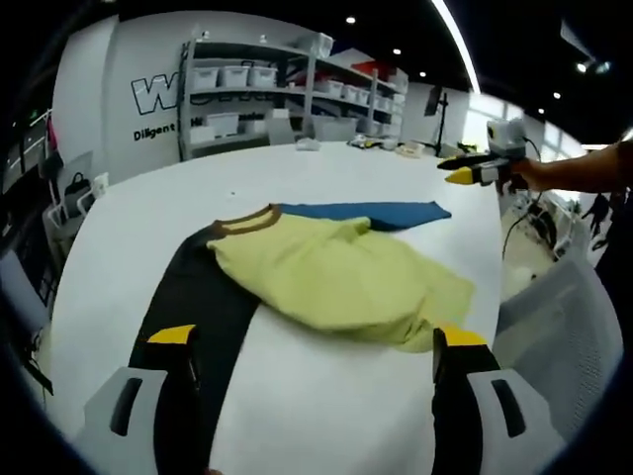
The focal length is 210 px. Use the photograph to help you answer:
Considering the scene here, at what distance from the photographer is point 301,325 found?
0.209m

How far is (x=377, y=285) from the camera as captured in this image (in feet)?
0.851

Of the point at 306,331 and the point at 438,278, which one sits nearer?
the point at 306,331

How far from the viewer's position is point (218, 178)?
0.583m

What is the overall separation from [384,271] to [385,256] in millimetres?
37

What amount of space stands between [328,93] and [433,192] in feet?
8.610

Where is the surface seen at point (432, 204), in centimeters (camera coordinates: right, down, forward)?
(32.8, -9.7, 54.8)

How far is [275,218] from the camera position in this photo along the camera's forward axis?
15.34 inches

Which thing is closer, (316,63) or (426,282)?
(426,282)

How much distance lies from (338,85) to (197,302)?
3.289m

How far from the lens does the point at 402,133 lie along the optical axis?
4.640 m

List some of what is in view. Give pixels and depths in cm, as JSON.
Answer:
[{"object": "shirt", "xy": [336, 272], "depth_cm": 26.9}]

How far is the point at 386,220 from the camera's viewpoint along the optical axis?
42.8 centimetres

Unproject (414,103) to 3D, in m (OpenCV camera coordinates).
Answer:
(2.430, -3.447, 4.214)

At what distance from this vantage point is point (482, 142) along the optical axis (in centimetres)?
378.1

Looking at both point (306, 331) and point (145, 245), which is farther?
point (145, 245)

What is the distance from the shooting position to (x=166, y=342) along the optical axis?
0.073 meters

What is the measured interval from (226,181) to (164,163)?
2.121 m
